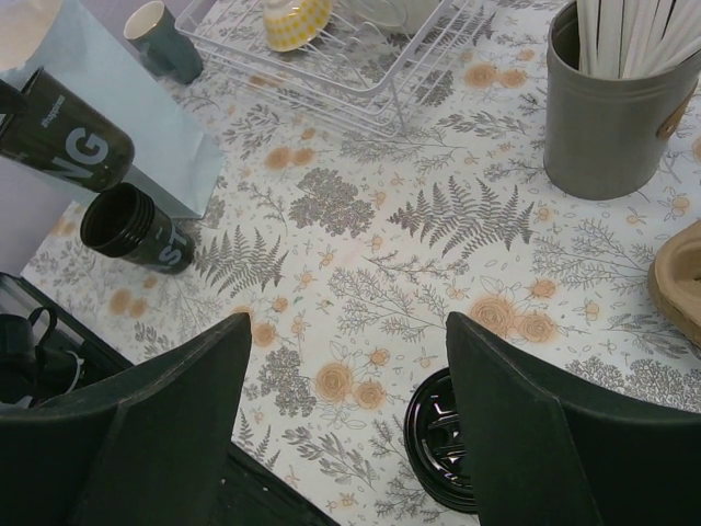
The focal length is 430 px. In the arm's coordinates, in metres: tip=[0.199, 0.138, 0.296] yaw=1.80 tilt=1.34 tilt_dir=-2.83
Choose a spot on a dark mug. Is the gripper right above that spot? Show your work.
Dark mug: at (57, 136)
Going straight down, the gripper lands at: (444, 401)
Gap right in the picture: about -0.280 m
Gap up in the picture: about 0.211 m
Picture right, in the arm's axes = (cos(yaw), sin(yaw)) = (cos(1.80), sin(1.80)) = (-0.227, 0.974)
Picture up, in the arm's axes = (-sin(yaw), cos(yaw)) = (-0.974, -0.227)
Move = gap right * picture right + gap up * picture up = -0.280 * (-0.227, 0.974) + 0.211 * (-0.974, -0.227) = (-0.142, -0.321) m
New position = tip + move = (0.199, 0.138) + (-0.142, -0.321) = (0.057, -0.183) m
Length of the move = sqrt((-0.142)^2 + (-0.321)^2) = 0.351 m
Lined up (within 0.02 m)? 0.351 >= 0.02, so no
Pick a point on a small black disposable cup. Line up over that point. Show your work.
Small black disposable cup: at (133, 230)
Going straight down, the gripper lands at: (444, 401)
Gap right in the picture: about -0.333 m
Gap up in the picture: about 0.204 m
Picture right, in the arm's axes = (cos(yaw), sin(yaw)) = (cos(1.80), sin(1.80)) = (-0.227, 0.974)
Picture up, in the arm's axes = (-sin(yaw), cos(yaw)) = (-0.974, -0.227)
Move = gap right * picture right + gap up * picture up = -0.333 * (-0.227, 0.974) + 0.204 * (-0.974, -0.227) = (-0.123, -0.371) m
New position = tip + move = (0.199, 0.138) + (-0.123, -0.371) = (0.076, -0.233) m
Length of the move = sqrt((-0.123)^2 + (-0.371)^2) = 0.391 m
Lined up before moving (within 0.02 m)? 0.391 >= 0.02, so no
